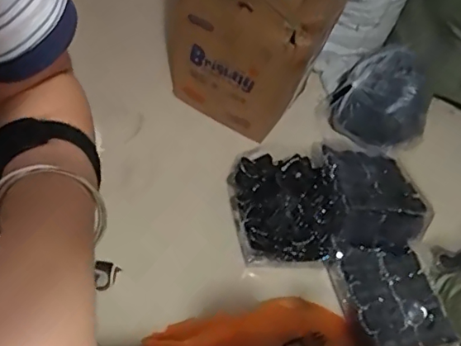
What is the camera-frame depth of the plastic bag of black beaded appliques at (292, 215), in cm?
115.9
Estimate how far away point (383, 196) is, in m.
1.110
